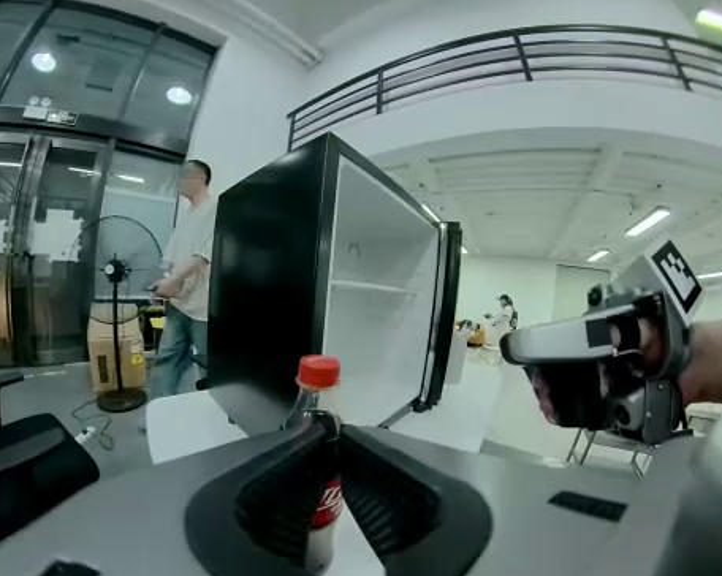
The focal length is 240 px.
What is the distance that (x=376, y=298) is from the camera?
0.669m

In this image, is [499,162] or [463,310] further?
[463,310]

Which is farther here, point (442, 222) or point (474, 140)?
point (474, 140)

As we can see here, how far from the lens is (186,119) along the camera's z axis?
230.2 cm

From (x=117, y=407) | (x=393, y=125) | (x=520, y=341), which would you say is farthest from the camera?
(x=393, y=125)

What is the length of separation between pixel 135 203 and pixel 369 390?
3256 millimetres

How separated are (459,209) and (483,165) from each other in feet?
4.218

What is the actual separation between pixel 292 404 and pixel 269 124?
13.222 feet

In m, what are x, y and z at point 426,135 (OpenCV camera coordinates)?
(0.617, -1.389, 1.995)

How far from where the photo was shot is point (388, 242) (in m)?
0.654

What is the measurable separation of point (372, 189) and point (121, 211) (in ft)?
10.472

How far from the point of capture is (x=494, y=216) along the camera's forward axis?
3.690 meters

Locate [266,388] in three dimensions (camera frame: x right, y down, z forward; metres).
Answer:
(-0.134, 0.146, 0.310)

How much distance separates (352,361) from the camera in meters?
0.670

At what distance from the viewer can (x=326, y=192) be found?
0.272 metres

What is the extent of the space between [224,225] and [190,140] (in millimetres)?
3208

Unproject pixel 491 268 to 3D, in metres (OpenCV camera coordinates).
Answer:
(3.189, -0.509, 5.591)

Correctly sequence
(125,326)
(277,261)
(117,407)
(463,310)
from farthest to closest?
(463,310), (125,326), (117,407), (277,261)

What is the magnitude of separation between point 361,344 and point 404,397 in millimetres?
197

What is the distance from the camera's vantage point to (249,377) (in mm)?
343

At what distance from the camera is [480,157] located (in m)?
2.374

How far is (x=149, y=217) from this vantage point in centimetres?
217.6

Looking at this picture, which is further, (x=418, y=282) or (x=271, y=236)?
(x=418, y=282)
